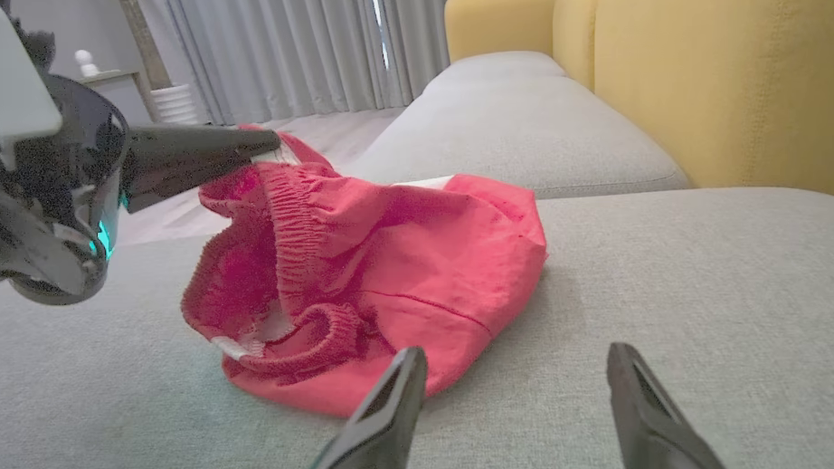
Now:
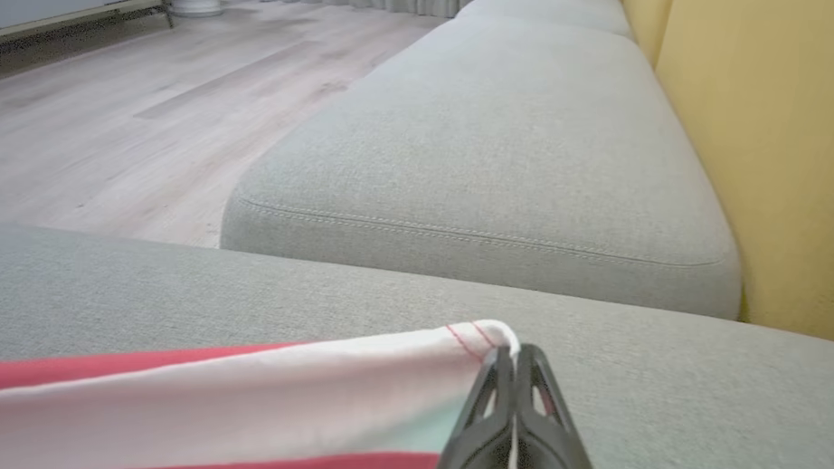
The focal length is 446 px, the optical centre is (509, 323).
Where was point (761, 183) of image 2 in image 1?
[686, 126]
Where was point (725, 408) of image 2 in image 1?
[683, 203]
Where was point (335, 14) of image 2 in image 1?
[306, 122]
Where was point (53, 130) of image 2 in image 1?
hidden
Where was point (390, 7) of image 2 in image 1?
[352, 108]
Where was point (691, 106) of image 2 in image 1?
[628, 105]
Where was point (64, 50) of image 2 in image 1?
hidden
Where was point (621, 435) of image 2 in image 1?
[629, 215]
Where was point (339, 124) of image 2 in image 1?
[385, 155]
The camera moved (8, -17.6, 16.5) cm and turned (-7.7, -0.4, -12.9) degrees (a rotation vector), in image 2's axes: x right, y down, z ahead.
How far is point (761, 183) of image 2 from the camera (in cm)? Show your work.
In image 1: (686, 126)
Lens distortion: small
Corrected for the turn = (686, 126) rotated by (7.7, 0.4, 12.9) degrees = (751, 99)
Disparity in y = 99 − 183 = -84 px
Pixels from centre = 99 − 323 = -224 px
Depth = (focal length × move down − pixels from centre × move ahead) / disparity = (446 × (-17.6) − (-224) × 16.5) / (-84) = (-7849.6 − (-3696)) / (-84) = -4153.6 / (-84) = 49.4 cm
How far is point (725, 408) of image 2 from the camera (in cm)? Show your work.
In image 1: (683, 203)
Lens distortion: small
Corrected for the turn = (683, 203) rotated by (7.7, 0.4, 12.9) degrees = (724, 181)
Disparity in y = 181 − 408 = -227 px
Pixels from centre = 181 − 323 = -142 px
Depth = (focal length × move down − pixels from centre × move ahead) / disparity = (446 × (-17.6) − (-142) × 16.5) / (-227) = (-7849.6 − (-2343)) / (-227) = -5506.6 / (-227) = 24.3 cm
